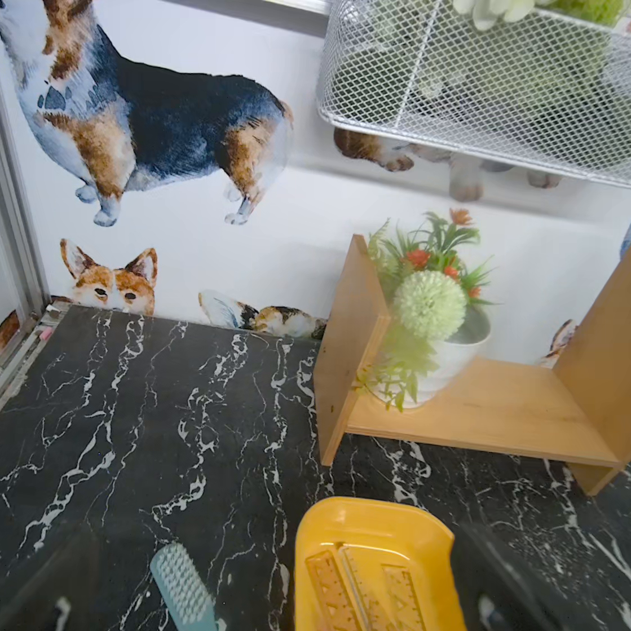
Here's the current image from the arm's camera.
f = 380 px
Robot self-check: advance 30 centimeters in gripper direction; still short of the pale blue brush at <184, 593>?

No

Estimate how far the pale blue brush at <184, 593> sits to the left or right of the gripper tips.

Roughly 8.1 centimeters left for the pale blue brush at <184, 593>.

